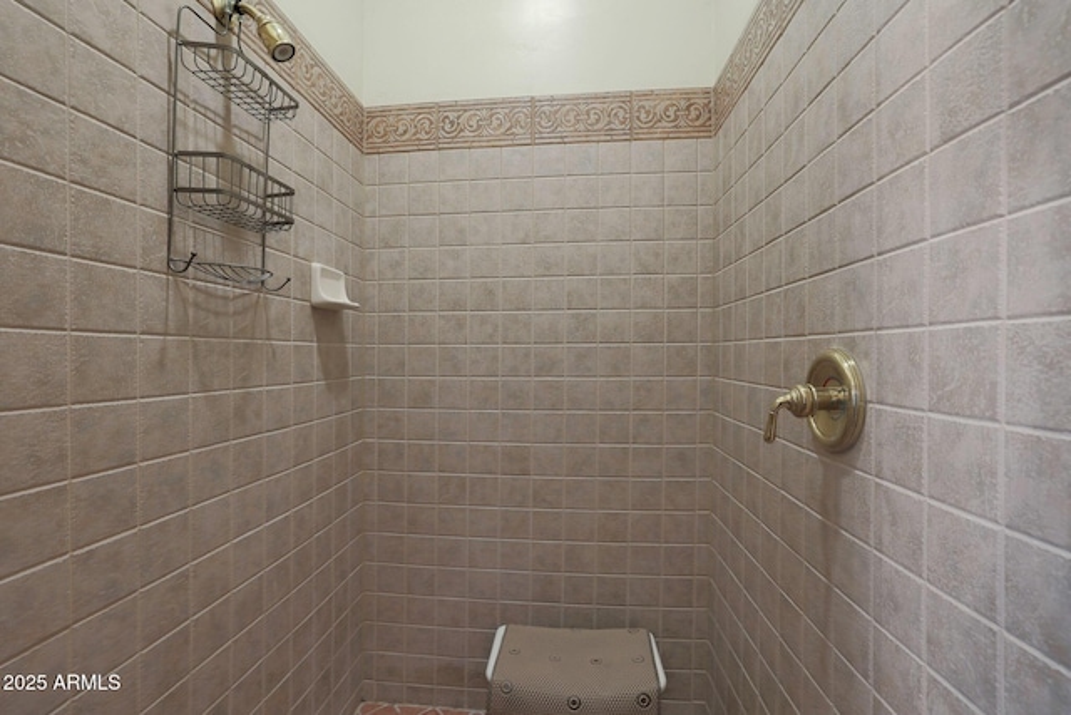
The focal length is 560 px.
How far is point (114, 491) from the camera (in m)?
0.771
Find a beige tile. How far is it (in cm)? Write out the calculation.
Pixel: (1038, 598)
Edges: (1023, 540), (1056, 662)
Size in the image = sqrt((1056 - 1023)**2 + (662 - 540)**2) = 126 px
Physical size ~ 11.4 cm
Distance = focal length * physical size / size in the image = 560 * 11.4 / 126 = 50.7 cm
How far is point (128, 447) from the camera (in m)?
0.791
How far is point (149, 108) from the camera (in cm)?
82.0
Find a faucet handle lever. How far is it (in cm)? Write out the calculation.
Pixel: (804, 404)
Edges: (767, 419), (844, 387)
Size in the image = sqrt((844 - 767)**2 + (419 - 387)**2) = 83 px
Physical size ~ 11.6 cm
Distance = focal length * physical size / size in the image = 560 * 11.6 / 83 = 78.3 cm
